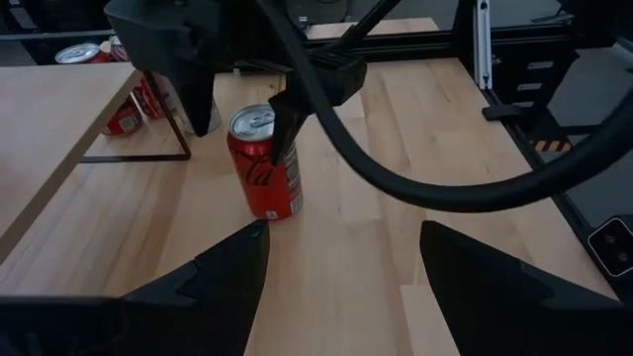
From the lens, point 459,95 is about 20 inches away.
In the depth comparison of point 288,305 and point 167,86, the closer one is point 288,305.
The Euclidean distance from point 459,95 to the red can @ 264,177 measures 15 inches.
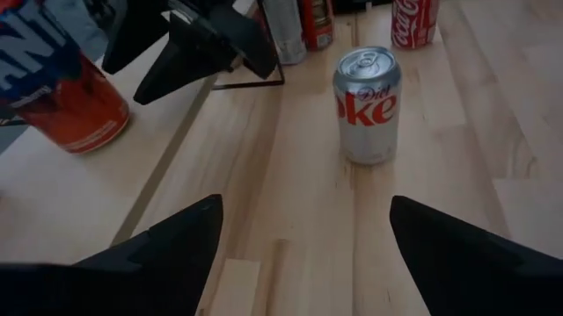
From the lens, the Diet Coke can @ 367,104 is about 10 inches away.
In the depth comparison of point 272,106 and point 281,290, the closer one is point 281,290.
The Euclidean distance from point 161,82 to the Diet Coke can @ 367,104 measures 7 inches.
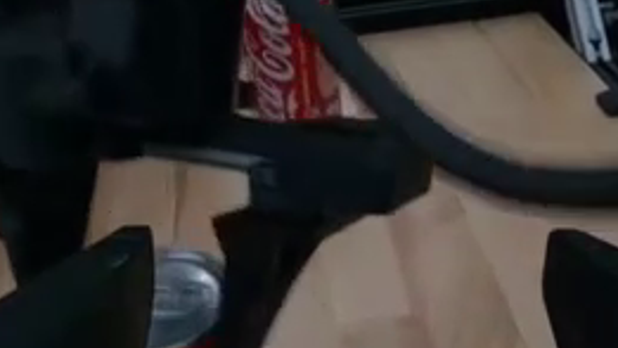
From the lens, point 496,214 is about 19 inches away.
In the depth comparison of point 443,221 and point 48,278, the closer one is point 48,278.
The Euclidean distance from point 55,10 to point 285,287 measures 4 inches.
